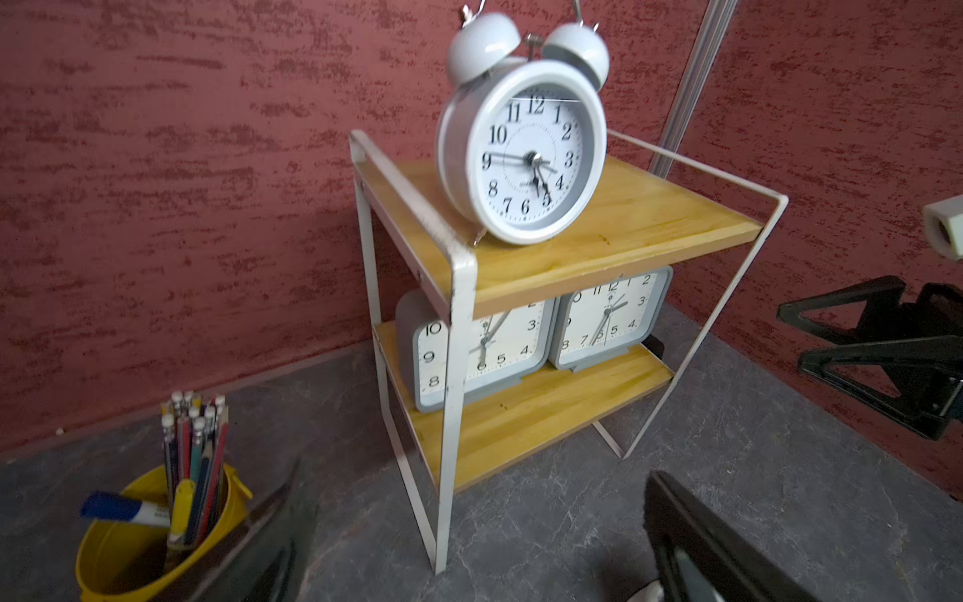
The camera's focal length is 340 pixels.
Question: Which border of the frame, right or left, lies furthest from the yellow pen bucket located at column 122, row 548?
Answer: Right.

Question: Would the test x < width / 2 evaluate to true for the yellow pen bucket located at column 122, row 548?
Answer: Yes.

